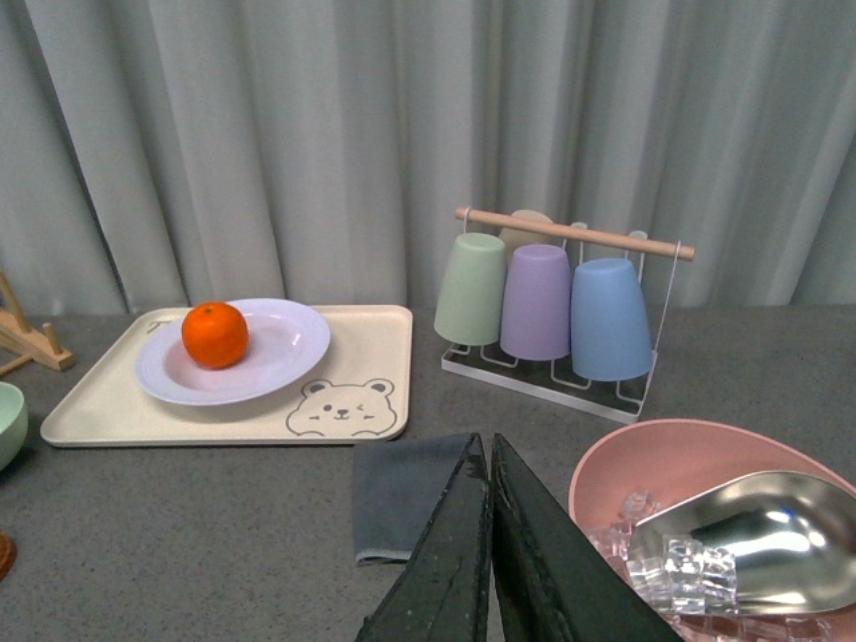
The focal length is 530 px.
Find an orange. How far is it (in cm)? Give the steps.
Pixel: (216, 336)
Edge pixels: (216, 301), (216, 369)
Apparent size = 369 - 301 = 68 px
Real size ≈ 8.2 cm
Depth = focal length * real size / apparent size = 530 * 8.2 / 68 = 63.9 cm
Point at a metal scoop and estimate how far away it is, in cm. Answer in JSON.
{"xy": [749, 537], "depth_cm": 34.4}
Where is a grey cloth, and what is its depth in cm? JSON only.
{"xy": [395, 496], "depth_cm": 46.6}
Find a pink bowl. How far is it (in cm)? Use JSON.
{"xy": [669, 468], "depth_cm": 41.6}
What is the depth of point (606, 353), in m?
0.512
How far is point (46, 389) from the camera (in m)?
0.625
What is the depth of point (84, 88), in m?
0.604
